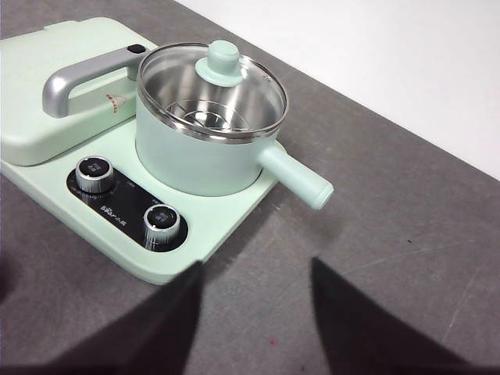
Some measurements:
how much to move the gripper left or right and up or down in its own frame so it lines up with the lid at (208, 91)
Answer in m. The gripper should go 0.052 meters left and 0.029 meters up.
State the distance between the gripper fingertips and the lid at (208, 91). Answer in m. Around 0.296 meters to the lid at (208, 91).
